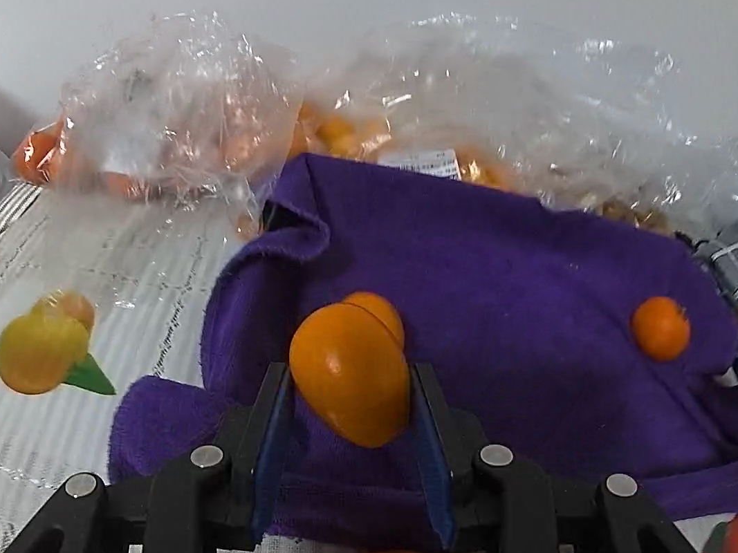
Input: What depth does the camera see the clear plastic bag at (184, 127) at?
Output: approximately 245 mm
